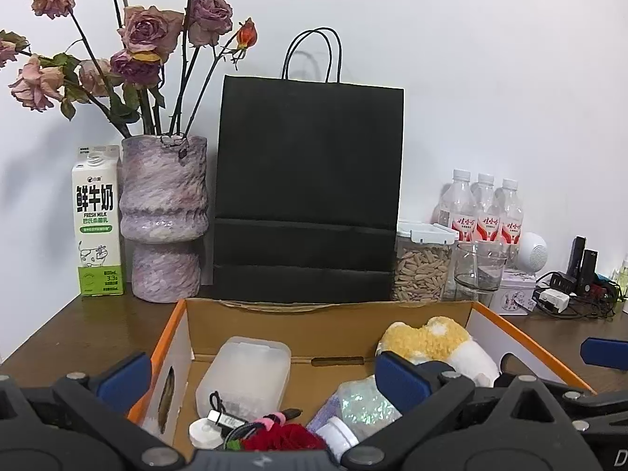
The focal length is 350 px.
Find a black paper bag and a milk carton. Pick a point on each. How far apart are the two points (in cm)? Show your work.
Black paper bag: at (307, 187), depth ≈ 46.7 cm
Milk carton: at (97, 231), depth ≈ 49.4 cm
Difference across the image ≈ 31.8 cm
Depth difference = 49.4 − 46.7 = 2.7 cm
Total distance = √(difference across the image² + depth difference²) = √(31.8² + 2.7²) = 31.9 cm
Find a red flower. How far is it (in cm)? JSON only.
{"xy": [283, 437], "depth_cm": 19.6}
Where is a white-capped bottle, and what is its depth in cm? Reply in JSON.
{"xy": [338, 432], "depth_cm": 20.0}
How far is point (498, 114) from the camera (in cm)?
52.9
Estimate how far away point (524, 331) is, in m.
0.44
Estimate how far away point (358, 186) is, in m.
0.46
